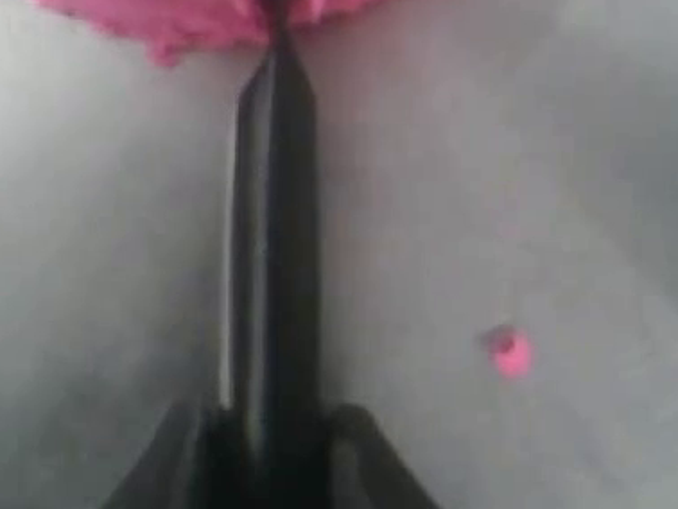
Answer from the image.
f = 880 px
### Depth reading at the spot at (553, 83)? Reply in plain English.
Somewhere near 12.8 cm.

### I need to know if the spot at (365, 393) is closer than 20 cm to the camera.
yes

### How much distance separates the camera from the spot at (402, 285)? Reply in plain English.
Depth: 12.7 cm.

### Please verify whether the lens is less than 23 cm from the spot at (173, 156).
yes

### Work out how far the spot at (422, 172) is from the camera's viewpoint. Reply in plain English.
12.7 cm.

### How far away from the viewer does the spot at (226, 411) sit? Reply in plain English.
It's roughly 11.2 cm from the lens.

